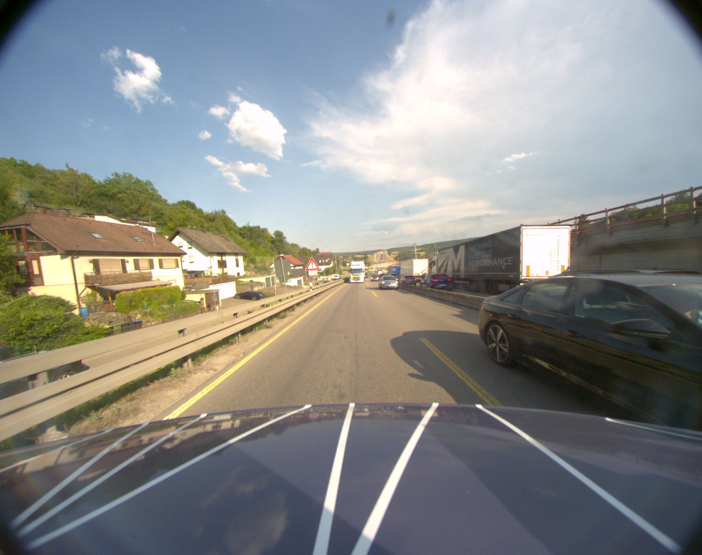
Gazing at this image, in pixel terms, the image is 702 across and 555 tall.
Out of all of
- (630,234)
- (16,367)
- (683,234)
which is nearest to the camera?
(16,367)

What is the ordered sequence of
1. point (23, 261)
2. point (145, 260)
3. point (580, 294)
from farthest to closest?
point (145, 260) > point (23, 261) > point (580, 294)

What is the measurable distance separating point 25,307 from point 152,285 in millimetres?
9109

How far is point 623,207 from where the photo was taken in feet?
47.7

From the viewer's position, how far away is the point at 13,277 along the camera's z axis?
18.6m

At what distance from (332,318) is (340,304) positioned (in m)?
4.57

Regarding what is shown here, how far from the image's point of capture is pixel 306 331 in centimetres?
771

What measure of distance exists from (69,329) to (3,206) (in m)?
47.5

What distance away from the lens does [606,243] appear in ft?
51.5

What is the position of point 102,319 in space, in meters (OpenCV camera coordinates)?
(-21.58, 3.40, 21.30)

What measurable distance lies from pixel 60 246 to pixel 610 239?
135 ft

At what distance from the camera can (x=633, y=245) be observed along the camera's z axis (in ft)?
47.2

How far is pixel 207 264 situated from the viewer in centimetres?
4794

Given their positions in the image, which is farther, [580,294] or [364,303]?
[364,303]

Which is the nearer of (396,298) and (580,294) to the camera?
(580,294)

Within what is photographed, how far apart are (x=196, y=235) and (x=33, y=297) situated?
3427 cm

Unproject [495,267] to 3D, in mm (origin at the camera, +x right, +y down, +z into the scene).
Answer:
(9084, -804, 15681)

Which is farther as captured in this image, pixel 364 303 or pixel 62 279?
pixel 62 279

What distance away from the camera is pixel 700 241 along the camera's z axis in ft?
38.3

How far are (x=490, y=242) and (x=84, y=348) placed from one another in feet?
92.0

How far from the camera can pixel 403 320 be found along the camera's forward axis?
8.76m

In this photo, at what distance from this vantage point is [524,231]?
12.9m

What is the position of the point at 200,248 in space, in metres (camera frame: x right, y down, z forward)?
(-29.41, -6.16, 47.82)
